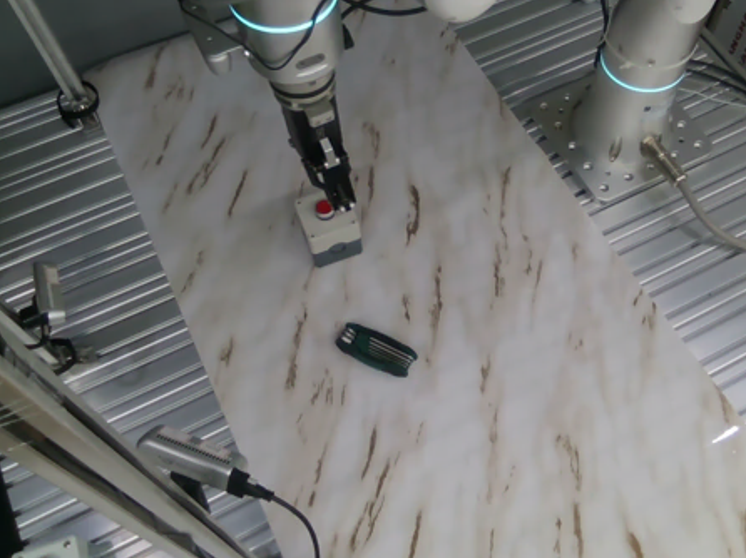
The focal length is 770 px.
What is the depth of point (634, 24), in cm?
100.8
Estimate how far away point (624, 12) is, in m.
1.016
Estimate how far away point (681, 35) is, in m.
1.006
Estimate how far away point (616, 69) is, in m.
1.084
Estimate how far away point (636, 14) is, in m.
0.997
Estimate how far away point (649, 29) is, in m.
0.998
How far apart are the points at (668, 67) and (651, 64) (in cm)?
2.7
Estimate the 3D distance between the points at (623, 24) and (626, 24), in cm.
0.7
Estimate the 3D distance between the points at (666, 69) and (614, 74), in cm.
7.3
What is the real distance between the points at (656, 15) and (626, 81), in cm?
12.4
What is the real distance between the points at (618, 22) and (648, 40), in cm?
5.1
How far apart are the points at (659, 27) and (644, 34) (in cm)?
2.3
